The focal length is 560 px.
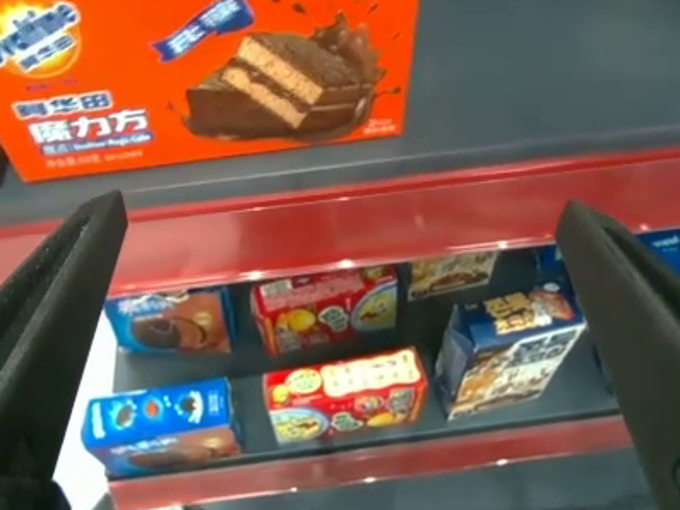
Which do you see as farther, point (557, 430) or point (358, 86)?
point (557, 430)

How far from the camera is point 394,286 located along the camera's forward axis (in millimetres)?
582

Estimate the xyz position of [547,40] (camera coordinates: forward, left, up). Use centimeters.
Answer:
(30.9, -11.0, 11.4)

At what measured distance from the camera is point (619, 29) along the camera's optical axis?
31.8 centimetres

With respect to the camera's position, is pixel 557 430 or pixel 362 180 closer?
pixel 362 180

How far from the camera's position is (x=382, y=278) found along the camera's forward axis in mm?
567

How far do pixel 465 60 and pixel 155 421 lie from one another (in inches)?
15.71

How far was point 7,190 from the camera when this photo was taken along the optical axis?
23.6 centimetres

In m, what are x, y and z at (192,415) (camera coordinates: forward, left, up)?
(0.508, 0.134, -0.146)

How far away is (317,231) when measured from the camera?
247 mm

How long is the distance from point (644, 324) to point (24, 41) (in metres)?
0.20

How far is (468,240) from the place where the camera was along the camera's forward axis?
0.859ft

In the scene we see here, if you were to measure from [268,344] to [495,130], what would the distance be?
400 millimetres

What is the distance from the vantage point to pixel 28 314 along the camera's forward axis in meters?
0.09

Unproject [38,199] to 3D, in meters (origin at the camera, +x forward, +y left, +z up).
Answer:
(0.234, 0.130, 0.024)

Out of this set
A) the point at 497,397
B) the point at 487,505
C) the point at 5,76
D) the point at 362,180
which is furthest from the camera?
the point at 487,505

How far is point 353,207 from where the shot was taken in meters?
0.24

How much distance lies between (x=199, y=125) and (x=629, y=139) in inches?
7.51

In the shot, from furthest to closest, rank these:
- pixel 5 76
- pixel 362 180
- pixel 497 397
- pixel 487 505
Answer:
pixel 487 505 → pixel 497 397 → pixel 362 180 → pixel 5 76

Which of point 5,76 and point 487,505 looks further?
point 487,505

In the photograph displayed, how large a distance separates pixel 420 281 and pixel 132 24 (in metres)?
0.47

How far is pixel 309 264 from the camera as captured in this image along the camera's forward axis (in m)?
0.25

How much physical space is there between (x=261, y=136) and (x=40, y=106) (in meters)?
0.09
